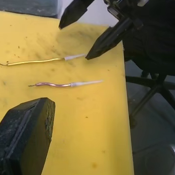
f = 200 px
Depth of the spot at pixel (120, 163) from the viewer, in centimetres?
17.9

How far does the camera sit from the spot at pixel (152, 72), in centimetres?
88.7

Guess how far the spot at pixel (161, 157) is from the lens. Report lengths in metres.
0.357

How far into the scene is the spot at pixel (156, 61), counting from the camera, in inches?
33.4

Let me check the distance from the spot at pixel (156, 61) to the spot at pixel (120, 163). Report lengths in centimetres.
74.4

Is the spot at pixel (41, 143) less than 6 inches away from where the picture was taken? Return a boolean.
true

